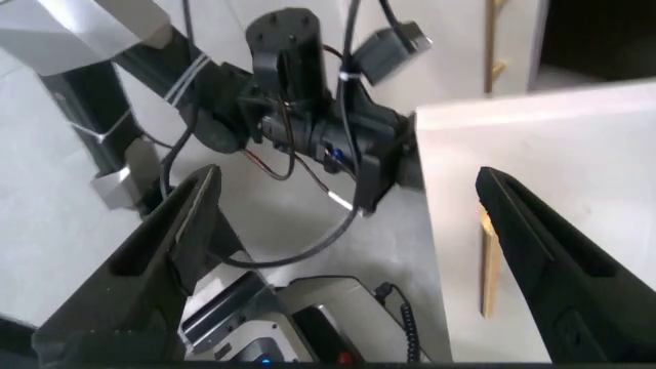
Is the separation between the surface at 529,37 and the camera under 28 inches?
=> Yep.
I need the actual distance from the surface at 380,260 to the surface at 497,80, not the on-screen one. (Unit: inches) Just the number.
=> 25.0
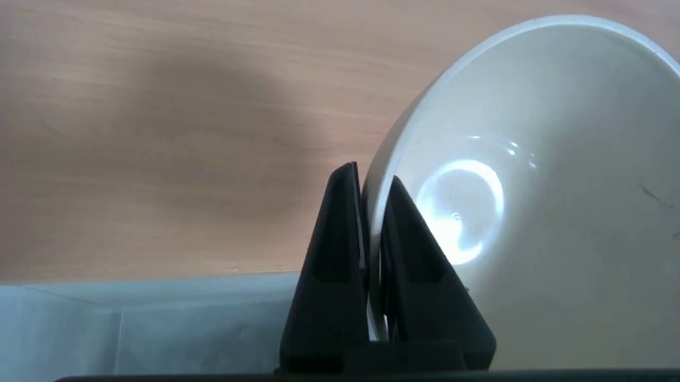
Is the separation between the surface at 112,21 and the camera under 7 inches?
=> Nope.
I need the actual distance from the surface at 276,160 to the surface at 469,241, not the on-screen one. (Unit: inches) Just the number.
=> 7.1
